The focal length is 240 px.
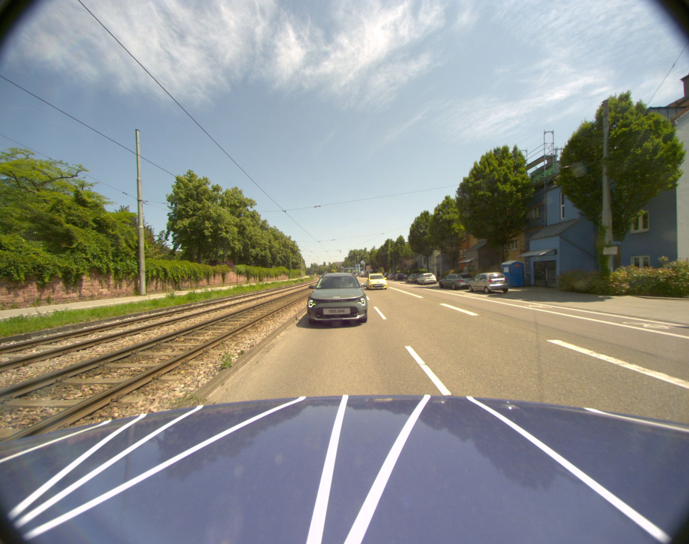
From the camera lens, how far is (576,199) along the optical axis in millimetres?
14854

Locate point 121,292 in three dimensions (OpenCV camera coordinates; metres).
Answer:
(-14.73, 1.14, 15.90)

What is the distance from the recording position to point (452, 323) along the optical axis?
24.7ft

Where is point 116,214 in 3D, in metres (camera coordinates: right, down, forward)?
(-26.15, -6.86, 27.54)

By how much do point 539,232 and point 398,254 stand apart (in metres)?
41.3

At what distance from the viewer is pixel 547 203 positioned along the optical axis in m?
20.4

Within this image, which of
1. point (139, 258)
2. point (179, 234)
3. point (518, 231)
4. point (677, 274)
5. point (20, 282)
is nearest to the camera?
point (20, 282)

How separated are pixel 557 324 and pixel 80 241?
21.7 m

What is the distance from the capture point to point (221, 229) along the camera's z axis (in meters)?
31.4

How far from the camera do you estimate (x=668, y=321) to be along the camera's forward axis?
788 cm

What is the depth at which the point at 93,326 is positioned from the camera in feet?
26.2

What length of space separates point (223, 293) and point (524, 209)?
95.8 feet

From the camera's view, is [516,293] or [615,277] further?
[516,293]

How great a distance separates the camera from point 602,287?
13248 mm

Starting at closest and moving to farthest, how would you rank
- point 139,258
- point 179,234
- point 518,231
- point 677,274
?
point 677,274
point 139,258
point 518,231
point 179,234

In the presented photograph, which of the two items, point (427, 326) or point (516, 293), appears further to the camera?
point (516, 293)

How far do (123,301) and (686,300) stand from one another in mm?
31185

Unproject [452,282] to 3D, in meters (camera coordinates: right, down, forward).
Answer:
(10.13, 0.73, 23.09)

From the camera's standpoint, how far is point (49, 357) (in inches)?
220

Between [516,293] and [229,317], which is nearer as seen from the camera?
[229,317]

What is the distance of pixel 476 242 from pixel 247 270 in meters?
34.0

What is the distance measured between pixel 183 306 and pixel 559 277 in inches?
907

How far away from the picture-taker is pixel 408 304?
12.1 metres
